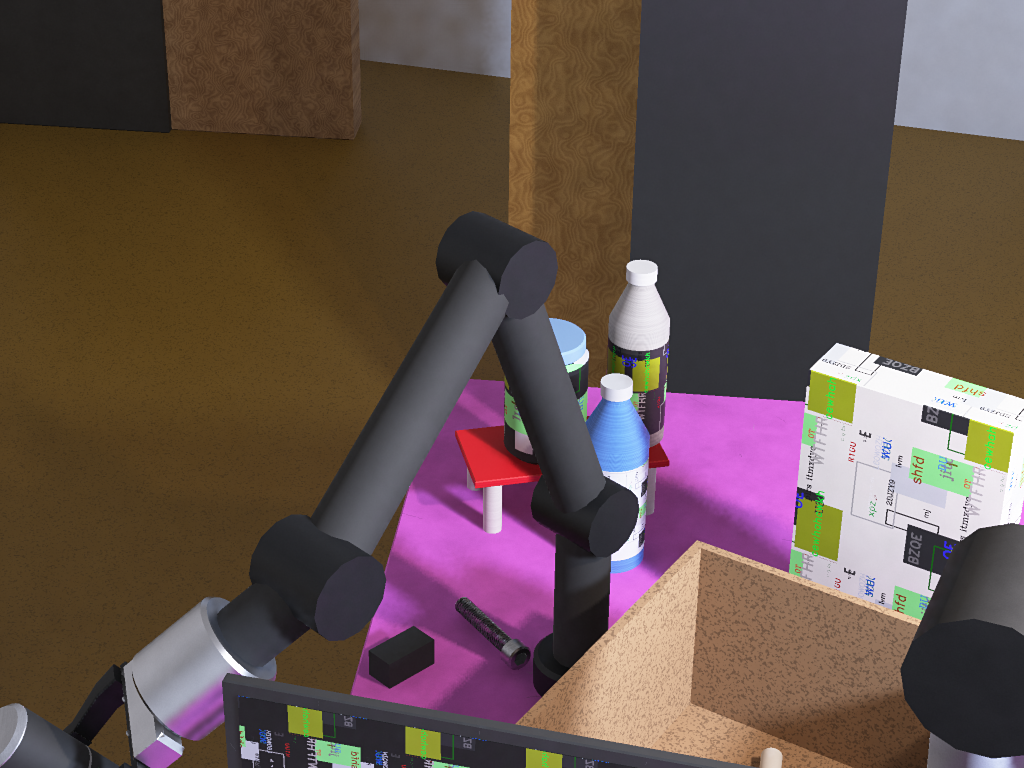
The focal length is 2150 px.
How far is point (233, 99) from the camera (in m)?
4.806
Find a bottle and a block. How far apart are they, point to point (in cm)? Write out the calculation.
Bottle: pixel (641, 344), depth ≈ 209.0 cm
Block: pixel (401, 657), depth ≈ 191.7 cm
Offset across the image ≈ 36.0 cm
Depth offset = 209.0 − 191.7 = 17.3 cm
Distance = √(offset across the image² + depth offset²) = √(36.0² + 17.3²) = 39.9 cm
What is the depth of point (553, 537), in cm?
212.9
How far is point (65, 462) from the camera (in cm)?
367.3
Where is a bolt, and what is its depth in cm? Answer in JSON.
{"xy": [494, 634], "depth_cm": 196.2}
